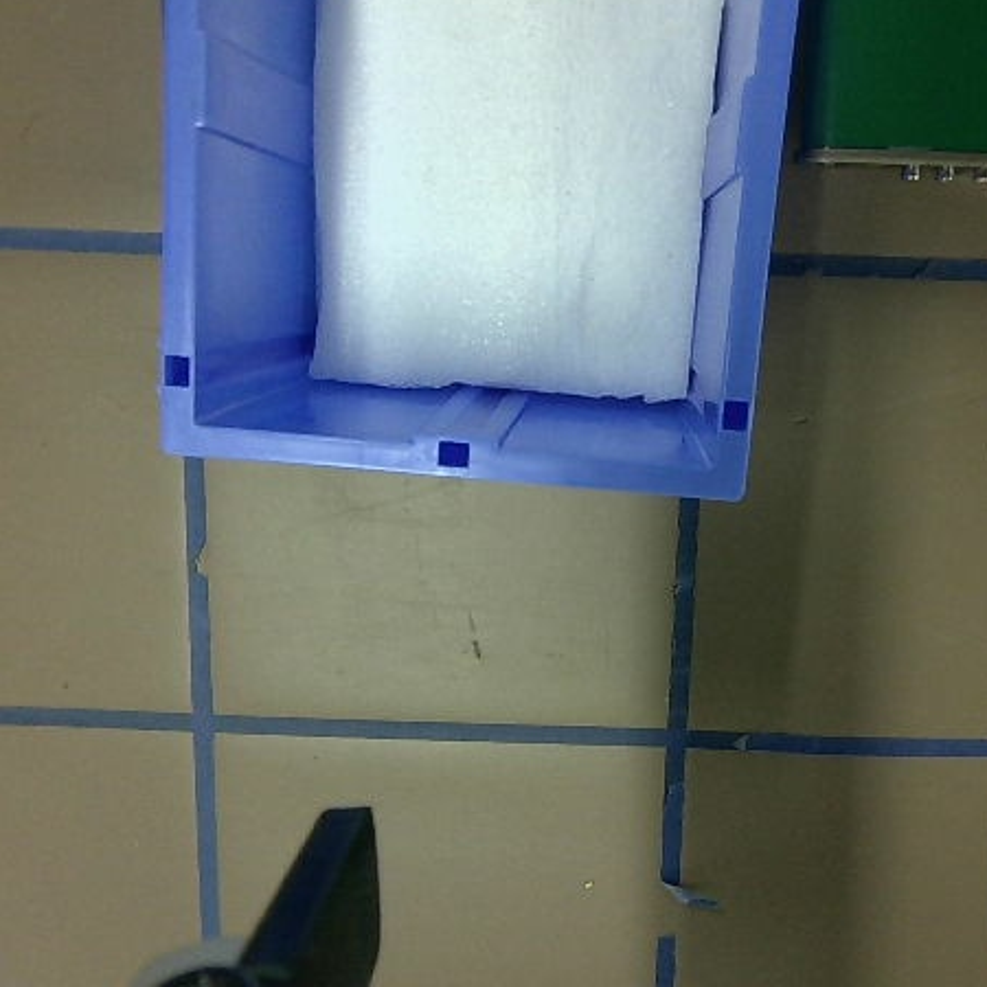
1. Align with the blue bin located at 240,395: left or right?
left
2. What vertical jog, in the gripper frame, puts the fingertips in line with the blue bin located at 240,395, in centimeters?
up 5.8 centimeters
